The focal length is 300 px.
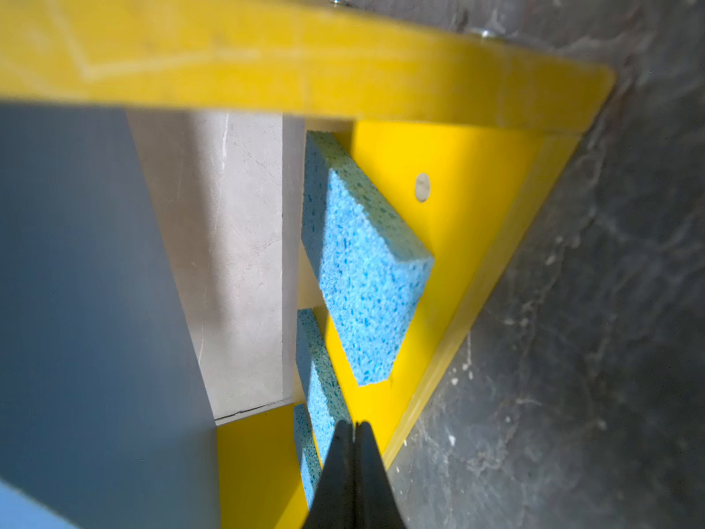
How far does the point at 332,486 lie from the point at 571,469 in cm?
6.6

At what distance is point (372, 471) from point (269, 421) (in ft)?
1.51

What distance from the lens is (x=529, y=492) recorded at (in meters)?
0.09

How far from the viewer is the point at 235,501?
395 mm

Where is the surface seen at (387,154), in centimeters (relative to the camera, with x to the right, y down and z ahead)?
(1.5, -4.4, 12.6)

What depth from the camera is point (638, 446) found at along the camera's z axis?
0.215ft

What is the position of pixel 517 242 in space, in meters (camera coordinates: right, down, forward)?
(0.048, -0.006, 0.086)

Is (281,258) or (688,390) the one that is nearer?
(688,390)

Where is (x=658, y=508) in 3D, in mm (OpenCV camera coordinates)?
(66, 49, 63)

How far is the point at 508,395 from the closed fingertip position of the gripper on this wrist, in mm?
53

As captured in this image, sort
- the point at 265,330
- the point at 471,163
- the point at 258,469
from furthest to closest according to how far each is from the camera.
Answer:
the point at 265,330
the point at 258,469
the point at 471,163

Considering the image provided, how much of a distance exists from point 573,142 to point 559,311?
0.129 ft

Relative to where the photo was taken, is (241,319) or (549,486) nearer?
(549,486)

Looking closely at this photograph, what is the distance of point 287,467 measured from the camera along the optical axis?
0.43 metres

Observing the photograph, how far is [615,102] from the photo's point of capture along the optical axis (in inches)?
2.44

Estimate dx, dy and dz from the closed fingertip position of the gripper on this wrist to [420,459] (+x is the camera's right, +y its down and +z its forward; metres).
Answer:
(0.035, 0.044, 0.059)

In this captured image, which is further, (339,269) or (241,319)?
(241,319)

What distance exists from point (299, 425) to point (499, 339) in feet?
1.13

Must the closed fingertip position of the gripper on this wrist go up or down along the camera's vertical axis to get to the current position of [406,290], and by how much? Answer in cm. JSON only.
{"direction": "up", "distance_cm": 4.2}

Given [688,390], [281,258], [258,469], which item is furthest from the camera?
[281,258]

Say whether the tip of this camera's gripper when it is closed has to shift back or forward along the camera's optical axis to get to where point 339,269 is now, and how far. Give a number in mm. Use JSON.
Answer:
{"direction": "forward", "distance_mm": 58}

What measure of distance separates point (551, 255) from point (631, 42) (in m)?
0.04

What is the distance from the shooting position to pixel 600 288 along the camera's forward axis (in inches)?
2.71

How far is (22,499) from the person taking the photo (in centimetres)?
7.8

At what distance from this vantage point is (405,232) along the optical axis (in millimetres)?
114

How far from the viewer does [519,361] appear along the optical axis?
91 millimetres
